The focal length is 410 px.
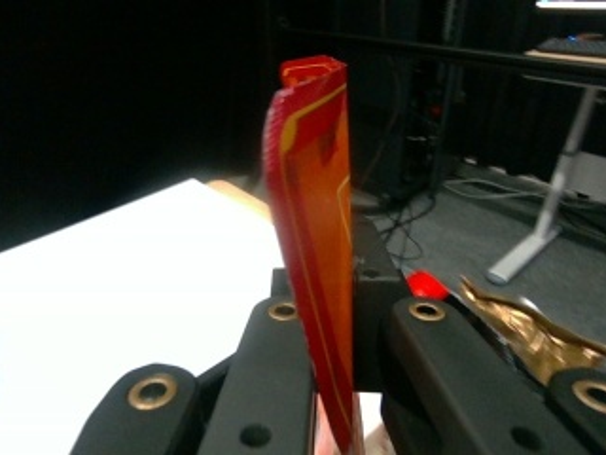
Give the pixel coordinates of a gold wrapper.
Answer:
(533, 332)

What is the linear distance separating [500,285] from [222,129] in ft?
4.008

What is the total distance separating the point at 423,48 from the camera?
1139 millimetres

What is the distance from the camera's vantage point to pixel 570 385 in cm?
5.6

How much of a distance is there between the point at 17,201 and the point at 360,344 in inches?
55.22

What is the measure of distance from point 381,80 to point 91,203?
3.665 ft

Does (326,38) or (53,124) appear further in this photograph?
(326,38)

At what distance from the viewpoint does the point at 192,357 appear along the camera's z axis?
0.466m

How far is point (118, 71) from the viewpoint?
127.6cm

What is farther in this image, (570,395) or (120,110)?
(120,110)

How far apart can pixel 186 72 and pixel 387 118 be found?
2.520ft

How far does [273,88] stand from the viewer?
5.327 feet

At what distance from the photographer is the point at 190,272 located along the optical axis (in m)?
0.591

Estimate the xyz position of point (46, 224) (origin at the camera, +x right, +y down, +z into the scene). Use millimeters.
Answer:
(-810, -9, 1269)

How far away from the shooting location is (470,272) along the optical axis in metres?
1.570

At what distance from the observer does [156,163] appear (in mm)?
1502

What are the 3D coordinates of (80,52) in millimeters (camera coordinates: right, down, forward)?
(-650, -512, 1175)

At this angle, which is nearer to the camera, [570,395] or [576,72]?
[570,395]
